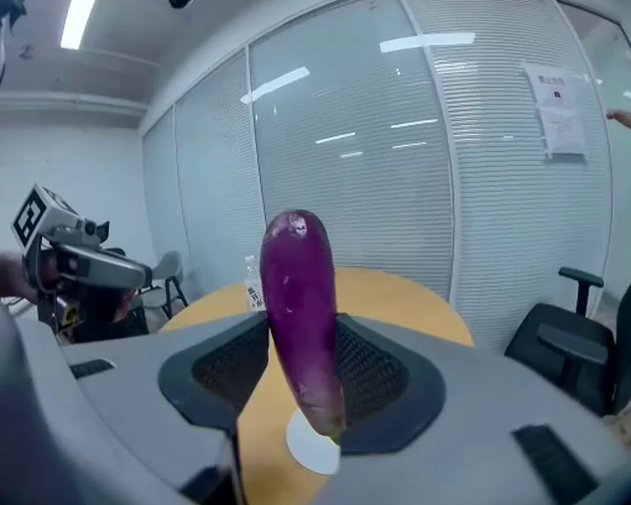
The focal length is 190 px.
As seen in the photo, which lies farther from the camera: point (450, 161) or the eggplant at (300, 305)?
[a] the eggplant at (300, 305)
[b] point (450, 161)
b
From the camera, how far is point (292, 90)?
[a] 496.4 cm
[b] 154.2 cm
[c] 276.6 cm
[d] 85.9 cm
d
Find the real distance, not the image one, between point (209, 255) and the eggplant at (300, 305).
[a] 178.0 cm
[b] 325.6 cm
a
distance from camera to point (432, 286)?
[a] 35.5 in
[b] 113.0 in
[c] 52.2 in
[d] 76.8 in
a
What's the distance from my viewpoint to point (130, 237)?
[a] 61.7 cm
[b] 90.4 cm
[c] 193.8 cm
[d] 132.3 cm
c
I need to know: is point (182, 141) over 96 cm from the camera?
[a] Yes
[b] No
a
